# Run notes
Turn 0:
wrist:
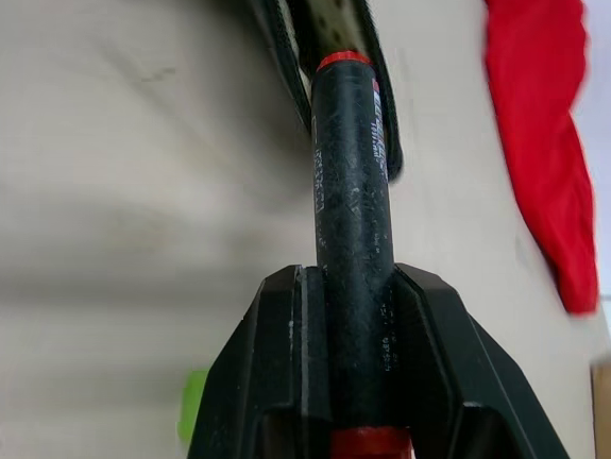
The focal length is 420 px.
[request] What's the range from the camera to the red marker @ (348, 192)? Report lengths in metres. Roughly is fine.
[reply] 0.09 metres.
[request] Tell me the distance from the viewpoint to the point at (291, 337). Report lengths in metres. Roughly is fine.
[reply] 0.06 metres.
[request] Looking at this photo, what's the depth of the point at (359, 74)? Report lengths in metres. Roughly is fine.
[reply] 0.10 metres.
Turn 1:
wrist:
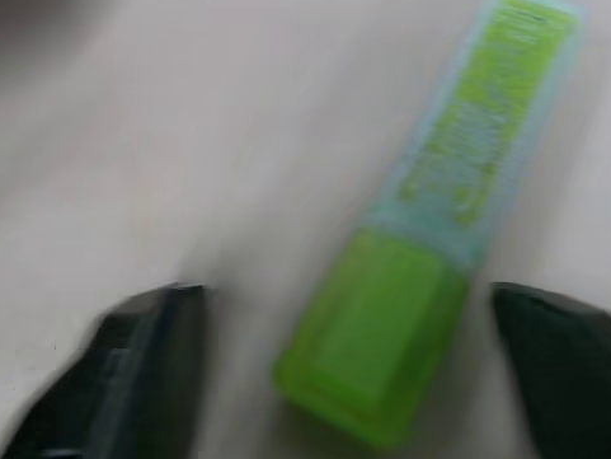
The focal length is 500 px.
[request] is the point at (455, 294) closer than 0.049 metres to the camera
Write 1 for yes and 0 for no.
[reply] 0
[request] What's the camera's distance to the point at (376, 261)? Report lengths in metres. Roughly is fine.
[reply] 0.09 metres.
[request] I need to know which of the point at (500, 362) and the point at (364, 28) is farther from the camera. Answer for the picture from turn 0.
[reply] The point at (364, 28).
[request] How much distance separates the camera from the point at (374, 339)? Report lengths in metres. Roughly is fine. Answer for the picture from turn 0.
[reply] 0.08 metres.
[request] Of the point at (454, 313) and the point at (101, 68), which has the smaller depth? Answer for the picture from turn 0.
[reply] The point at (454, 313).
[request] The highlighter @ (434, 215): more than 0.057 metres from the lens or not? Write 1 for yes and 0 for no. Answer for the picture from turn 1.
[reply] 1
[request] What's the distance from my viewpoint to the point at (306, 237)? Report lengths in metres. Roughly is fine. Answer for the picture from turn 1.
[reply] 0.10 metres.
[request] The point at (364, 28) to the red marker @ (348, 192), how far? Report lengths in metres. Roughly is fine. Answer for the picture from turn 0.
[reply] 0.05 metres.
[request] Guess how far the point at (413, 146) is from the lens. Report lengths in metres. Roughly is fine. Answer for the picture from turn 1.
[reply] 0.10 metres.
